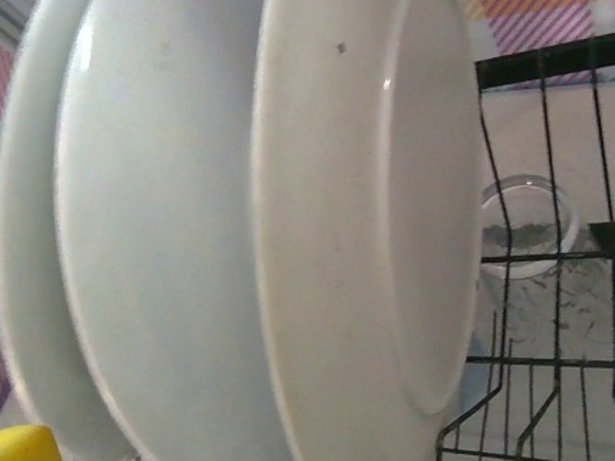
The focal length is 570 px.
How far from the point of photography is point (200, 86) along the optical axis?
0.465ft

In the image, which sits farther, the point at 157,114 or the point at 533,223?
the point at 533,223

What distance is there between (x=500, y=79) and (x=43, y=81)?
0.207 metres

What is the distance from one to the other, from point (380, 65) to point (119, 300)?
7.7 centimetres

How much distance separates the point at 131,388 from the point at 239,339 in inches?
1.16

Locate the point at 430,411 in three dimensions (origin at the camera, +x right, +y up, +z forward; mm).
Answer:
(36, -53, 164)

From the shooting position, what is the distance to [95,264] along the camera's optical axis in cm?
12.3

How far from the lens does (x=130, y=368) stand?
130mm

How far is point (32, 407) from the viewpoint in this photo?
5.49 inches

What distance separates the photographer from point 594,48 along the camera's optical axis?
9.19 inches

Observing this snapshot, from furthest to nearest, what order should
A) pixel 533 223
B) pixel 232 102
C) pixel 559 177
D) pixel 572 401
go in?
pixel 559 177
pixel 572 401
pixel 533 223
pixel 232 102

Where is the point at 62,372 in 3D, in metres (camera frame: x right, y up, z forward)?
(-0.060, -0.035, 0.140)

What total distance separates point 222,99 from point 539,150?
1.419ft

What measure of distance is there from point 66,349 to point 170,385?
0.087ft

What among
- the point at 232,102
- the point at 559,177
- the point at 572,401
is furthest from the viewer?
the point at 559,177

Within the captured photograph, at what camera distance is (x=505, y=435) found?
40.5cm

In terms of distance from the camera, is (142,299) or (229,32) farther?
(229,32)

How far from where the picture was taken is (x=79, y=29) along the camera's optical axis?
127 millimetres

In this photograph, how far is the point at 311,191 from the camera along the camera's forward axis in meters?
0.105

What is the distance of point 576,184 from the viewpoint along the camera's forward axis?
47.2 cm

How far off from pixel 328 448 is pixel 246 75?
0.096 meters

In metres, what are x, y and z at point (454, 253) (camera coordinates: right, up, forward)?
(0.051, -0.008, 0.195)
